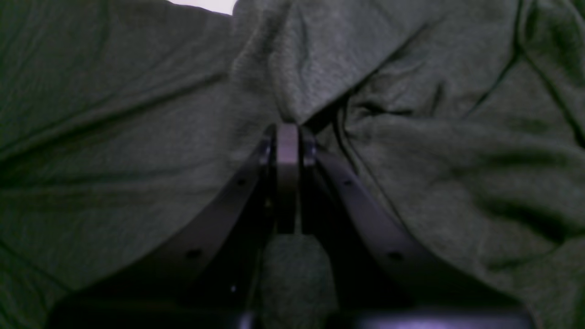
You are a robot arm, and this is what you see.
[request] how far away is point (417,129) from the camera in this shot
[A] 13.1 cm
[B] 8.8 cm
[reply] A
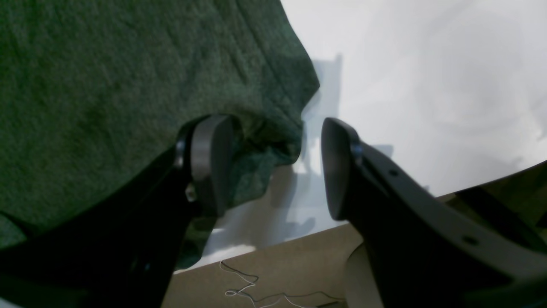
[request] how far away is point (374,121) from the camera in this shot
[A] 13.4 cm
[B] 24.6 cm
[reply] A
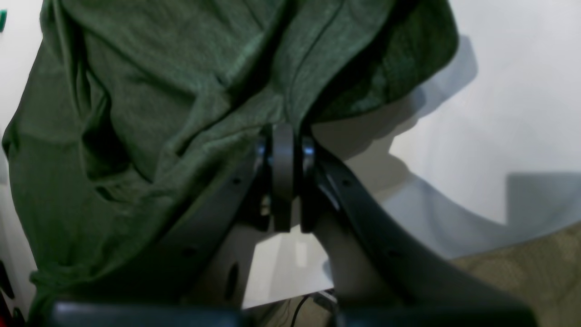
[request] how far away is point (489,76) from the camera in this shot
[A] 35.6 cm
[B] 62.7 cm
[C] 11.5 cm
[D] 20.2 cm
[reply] C
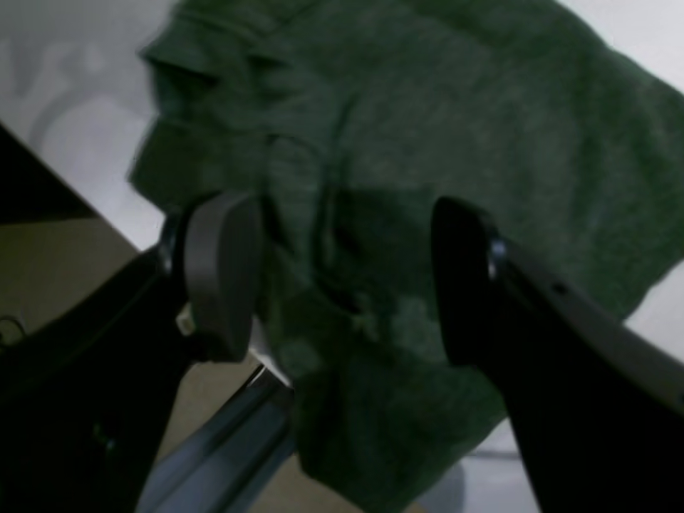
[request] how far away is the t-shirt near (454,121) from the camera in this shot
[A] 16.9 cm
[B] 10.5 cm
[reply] A
